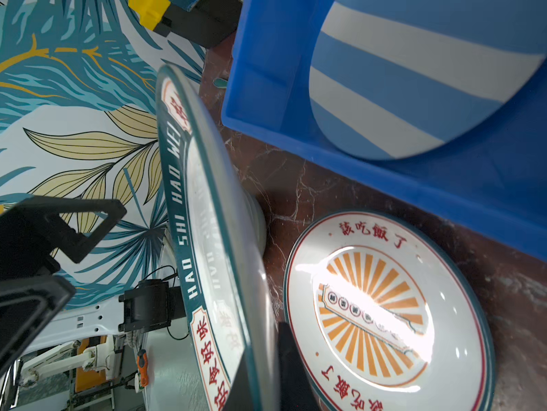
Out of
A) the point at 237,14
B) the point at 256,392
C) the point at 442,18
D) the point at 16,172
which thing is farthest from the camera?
the point at 16,172

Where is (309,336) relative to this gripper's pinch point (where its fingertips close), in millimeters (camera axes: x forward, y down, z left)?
(190, 100, -46)

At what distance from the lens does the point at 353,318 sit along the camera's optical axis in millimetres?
251

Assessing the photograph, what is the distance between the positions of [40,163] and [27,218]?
477 millimetres

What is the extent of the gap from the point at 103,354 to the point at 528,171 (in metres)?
1.573

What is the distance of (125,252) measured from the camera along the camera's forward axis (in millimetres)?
708

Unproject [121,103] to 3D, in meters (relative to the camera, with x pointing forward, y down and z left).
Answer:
(0.580, -0.244, 0.390)

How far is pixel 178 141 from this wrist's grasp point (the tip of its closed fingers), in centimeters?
12.9

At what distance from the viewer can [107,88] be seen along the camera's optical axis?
553 millimetres

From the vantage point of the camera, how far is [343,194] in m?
0.273

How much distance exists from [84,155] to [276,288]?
575 millimetres

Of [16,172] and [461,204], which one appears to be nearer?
[461,204]

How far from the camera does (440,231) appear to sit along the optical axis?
0.663 feet

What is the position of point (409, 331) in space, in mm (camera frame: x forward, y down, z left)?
(212, 105, -122)

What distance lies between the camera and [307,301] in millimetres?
294

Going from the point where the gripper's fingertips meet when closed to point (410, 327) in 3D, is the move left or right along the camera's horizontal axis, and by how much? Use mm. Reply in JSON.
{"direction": "right", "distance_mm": 125}

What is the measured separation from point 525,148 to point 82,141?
30.06 inches

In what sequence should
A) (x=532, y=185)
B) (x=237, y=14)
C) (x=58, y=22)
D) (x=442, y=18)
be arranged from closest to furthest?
(x=532, y=185)
(x=442, y=18)
(x=237, y=14)
(x=58, y=22)

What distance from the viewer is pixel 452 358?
0.183 meters

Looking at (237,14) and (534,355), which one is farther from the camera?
(237,14)

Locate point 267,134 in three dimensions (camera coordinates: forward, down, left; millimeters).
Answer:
(225, -65, 6)

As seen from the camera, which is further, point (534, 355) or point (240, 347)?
point (534, 355)

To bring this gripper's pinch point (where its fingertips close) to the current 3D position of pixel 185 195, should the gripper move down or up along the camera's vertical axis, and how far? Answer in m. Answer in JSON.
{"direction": "up", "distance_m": 0.057}

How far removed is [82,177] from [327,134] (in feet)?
2.084

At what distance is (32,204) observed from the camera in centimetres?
19.1

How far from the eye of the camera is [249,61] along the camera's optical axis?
288mm

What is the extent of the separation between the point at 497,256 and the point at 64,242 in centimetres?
36.0
